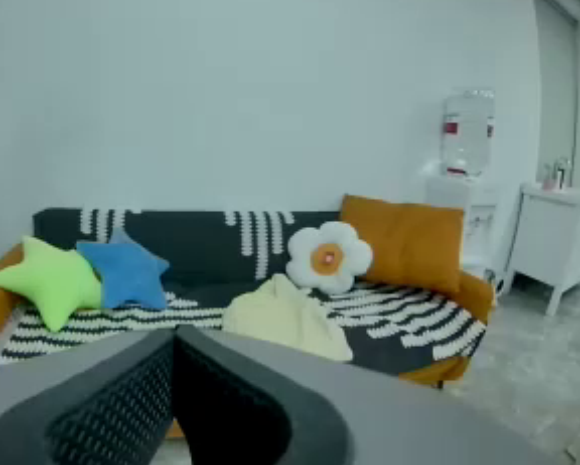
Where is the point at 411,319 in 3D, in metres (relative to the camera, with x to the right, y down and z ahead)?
(0.441, 0.309, 1.143)

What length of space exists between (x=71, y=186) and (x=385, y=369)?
4.179 feet

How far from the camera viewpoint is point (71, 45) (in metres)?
0.803

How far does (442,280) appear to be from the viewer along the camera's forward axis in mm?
1177

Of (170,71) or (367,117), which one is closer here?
(170,71)

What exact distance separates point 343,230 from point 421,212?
13.87 inches

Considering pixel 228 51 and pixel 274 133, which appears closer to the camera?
pixel 228 51

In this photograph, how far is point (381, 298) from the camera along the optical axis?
1.268 meters

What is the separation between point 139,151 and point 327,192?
870 mm

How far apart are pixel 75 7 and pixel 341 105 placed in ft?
4.048

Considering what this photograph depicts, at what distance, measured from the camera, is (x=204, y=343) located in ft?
0.318

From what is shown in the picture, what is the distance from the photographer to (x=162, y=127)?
106.7 centimetres

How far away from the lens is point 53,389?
57 mm

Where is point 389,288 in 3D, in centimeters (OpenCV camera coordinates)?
(41.9, 23.6, 135.1)

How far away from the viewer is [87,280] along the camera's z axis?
79.8 centimetres

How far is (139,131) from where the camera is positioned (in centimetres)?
103.3

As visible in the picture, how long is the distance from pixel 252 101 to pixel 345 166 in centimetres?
54.4

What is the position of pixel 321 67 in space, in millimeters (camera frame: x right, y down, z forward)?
(176, -719, 1284)

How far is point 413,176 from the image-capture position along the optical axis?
1.688 meters

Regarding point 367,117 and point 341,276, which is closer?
point 341,276

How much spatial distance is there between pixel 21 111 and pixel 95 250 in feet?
2.175
